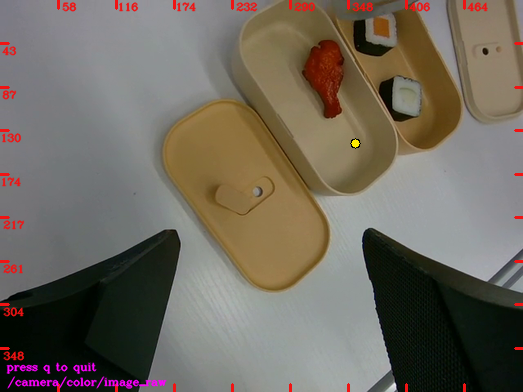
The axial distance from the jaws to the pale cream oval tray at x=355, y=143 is 19 cm.
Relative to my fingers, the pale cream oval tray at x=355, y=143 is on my right.
